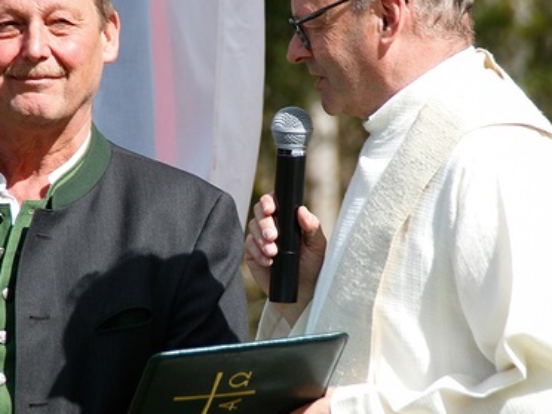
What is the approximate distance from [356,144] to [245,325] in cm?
1661

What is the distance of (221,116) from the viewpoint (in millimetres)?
7942

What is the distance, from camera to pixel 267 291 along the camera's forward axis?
6.49m

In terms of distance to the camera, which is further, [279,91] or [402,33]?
[279,91]

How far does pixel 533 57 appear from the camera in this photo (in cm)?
2125

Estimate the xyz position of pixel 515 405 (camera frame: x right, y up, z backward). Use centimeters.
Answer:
(42, -35, -544)

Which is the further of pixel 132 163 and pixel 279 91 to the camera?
pixel 279 91

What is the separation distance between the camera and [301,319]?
255 inches

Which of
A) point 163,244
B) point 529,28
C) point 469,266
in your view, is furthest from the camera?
point 529,28

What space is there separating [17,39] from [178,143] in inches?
63.8

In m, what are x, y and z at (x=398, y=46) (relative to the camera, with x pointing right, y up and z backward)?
(0.24, 0.31, -6.03)

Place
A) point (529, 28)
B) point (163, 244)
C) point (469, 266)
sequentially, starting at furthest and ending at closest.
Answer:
point (529, 28) → point (163, 244) → point (469, 266)

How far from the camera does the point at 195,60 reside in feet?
26.8

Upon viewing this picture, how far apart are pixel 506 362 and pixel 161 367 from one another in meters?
0.68

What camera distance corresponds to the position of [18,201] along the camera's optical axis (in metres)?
6.80

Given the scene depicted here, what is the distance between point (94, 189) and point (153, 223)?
0.67ft

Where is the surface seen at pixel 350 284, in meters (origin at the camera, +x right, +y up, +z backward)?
(0.14, -0.15, -5.97)

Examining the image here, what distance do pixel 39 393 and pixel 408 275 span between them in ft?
3.17

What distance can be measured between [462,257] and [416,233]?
0.75 ft

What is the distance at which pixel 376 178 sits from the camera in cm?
609

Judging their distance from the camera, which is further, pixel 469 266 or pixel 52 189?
pixel 52 189

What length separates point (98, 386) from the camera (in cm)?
641

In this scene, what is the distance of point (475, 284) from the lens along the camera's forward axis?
18.3ft
